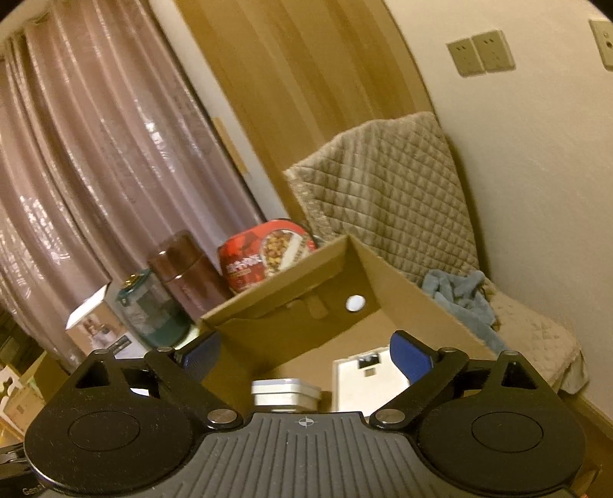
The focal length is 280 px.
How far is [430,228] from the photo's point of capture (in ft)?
2.234

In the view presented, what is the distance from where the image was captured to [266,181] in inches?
26.36

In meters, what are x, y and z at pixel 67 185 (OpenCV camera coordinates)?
(-1.200, -0.406, 1.038)

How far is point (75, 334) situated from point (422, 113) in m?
0.968

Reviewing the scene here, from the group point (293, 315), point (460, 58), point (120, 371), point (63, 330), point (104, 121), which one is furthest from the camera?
point (63, 330)

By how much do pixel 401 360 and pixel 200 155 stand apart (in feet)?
4.784

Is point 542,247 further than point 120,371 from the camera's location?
Yes

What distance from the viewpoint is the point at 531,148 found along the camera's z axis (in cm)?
44.9

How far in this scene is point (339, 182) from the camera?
0.605 metres

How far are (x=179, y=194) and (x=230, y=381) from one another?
3.968 ft

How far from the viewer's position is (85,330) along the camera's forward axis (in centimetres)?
47.3

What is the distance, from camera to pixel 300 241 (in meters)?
0.525

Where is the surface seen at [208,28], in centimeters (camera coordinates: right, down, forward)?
(-21.2, -52.0, 44.2)

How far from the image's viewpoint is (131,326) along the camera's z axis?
53.8cm

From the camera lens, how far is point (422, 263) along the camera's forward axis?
2.282 ft

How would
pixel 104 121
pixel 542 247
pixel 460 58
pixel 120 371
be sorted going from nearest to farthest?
pixel 120 371
pixel 460 58
pixel 542 247
pixel 104 121

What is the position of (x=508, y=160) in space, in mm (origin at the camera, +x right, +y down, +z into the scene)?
(494, -256, 536)

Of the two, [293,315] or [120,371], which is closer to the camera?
[120,371]

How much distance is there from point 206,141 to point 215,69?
850mm

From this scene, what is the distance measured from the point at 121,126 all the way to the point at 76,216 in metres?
0.505

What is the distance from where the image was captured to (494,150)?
0.562m

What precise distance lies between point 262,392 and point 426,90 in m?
0.810

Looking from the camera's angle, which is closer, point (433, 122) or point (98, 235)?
point (433, 122)
